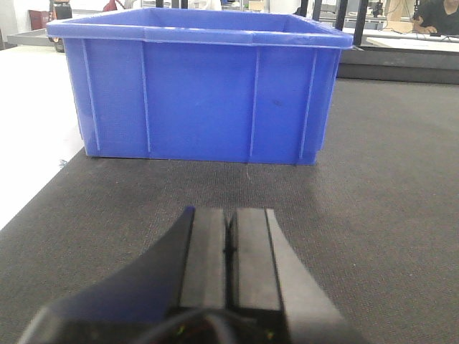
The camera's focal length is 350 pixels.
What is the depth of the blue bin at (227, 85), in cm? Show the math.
Actual span: about 31.8 cm
Edges: (70, 80), (333, 90)
Span in pixels = sqrt((333 - 70)^2 + (90 - 80)^2) = 263 px
Distance = focal length * actual span / span in pixels = 350 * 31.8 / 263 = 42.3 cm
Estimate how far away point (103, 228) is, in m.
0.337
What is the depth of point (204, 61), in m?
0.417
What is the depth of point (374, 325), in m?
0.253
